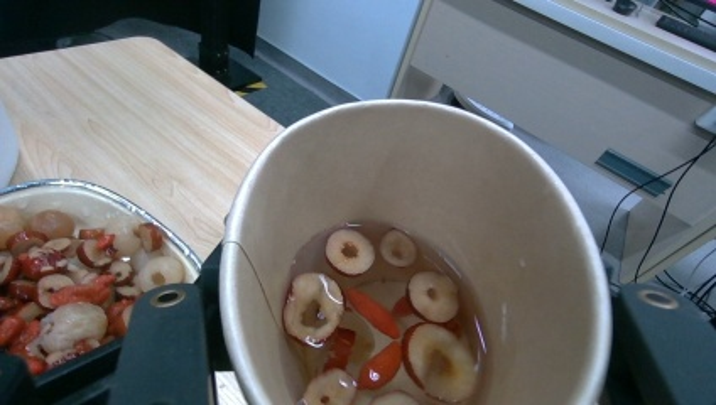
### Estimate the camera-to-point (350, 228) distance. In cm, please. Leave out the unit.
13.6

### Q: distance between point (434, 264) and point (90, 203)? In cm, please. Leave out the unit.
19.9

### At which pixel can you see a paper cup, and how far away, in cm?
(507, 210), 9.7 cm

